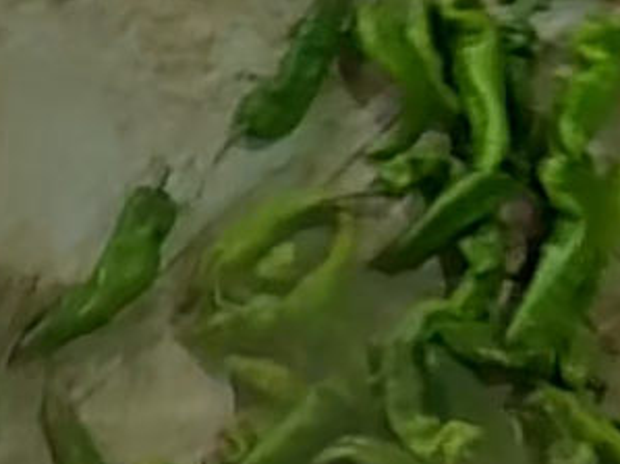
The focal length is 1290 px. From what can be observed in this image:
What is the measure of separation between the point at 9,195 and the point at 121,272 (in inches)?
5.00

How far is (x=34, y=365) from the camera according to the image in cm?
119.2

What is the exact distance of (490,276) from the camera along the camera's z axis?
121.9 cm

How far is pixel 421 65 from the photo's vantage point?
1.201 m

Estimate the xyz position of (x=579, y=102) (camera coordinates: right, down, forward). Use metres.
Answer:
(0.251, -0.121, 1.210)

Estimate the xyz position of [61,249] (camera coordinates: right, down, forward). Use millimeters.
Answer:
(-232, 16, 1193)

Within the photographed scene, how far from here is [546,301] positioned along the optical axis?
3.890ft

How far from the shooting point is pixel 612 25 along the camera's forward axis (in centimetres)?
124.7

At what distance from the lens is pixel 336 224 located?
122.2cm

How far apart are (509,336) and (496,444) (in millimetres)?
99

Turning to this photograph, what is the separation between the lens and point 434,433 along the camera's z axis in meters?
1.149

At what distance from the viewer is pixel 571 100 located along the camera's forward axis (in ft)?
3.968

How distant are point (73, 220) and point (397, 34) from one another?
35.0 centimetres

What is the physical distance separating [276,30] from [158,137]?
0.515ft

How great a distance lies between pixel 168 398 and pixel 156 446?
4.8 centimetres

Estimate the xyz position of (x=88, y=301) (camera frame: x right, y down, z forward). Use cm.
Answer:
(-20.8, 6.5, 120.1)

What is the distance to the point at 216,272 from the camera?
1220 mm

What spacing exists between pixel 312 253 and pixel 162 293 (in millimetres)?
152
